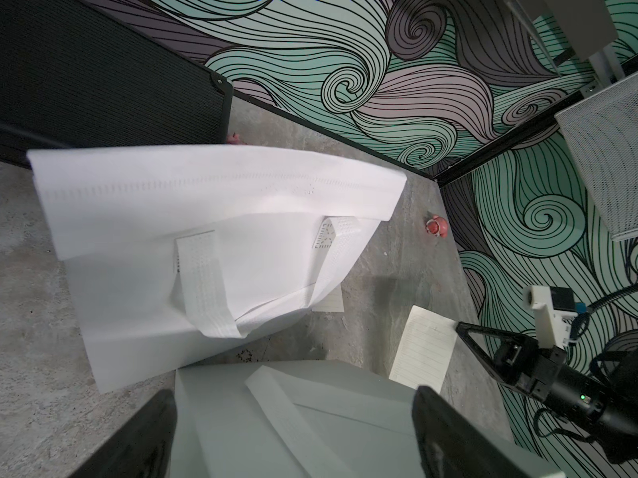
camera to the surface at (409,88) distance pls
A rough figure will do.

Around 60 cm

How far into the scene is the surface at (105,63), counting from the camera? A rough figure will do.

Around 30 cm

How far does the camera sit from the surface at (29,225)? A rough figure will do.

Around 25 cm

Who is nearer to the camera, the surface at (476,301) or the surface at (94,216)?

The surface at (94,216)

